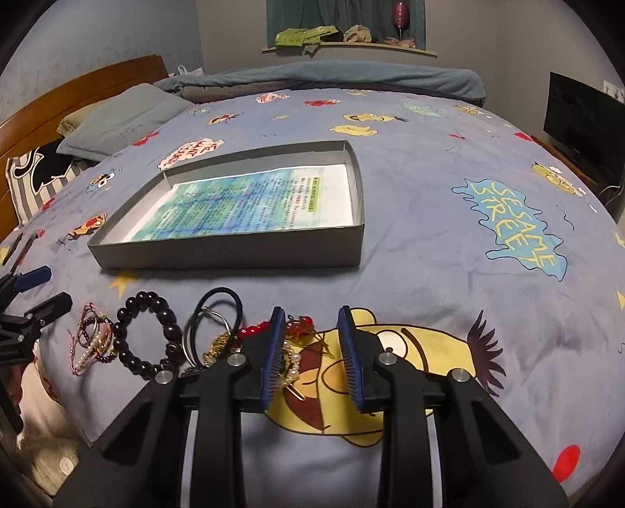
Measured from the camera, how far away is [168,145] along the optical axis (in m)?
0.550

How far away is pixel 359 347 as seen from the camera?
0.285ft

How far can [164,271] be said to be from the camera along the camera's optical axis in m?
0.195

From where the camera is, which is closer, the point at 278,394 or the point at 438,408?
the point at 438,408

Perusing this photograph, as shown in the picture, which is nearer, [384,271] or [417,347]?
[417,347]

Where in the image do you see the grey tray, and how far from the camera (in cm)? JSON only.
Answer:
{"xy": [234, 252], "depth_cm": 16.7}

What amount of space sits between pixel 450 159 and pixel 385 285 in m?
0.287

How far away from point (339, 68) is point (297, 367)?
1.270 metres

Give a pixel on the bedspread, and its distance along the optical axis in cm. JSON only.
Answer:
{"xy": [429, 250], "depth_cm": 17.7}

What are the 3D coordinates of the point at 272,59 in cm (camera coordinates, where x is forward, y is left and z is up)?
(170.0, 35.1, 187.4)

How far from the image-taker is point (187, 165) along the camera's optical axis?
1.038 feet

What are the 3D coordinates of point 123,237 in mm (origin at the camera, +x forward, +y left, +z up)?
(247, 244, 25)

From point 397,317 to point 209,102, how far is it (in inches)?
54.75

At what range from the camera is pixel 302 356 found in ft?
0.459

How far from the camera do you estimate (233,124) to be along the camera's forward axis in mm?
587

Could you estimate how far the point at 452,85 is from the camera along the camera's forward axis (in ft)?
2.545

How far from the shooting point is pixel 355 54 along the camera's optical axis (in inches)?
62.40

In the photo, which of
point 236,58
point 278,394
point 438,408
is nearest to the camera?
point 438,408

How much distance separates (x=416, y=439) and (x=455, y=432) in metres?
0.017
